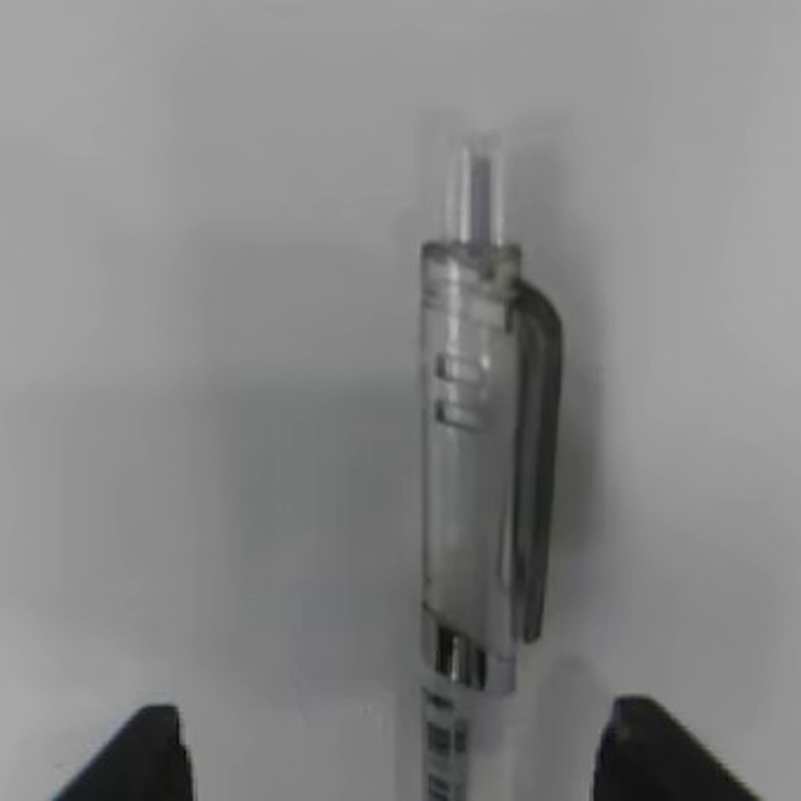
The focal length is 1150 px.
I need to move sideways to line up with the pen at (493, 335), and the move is 0.013 m to the right.
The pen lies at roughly 0.130 m from the camera.
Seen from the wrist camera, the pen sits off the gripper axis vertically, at 0.035 m up.
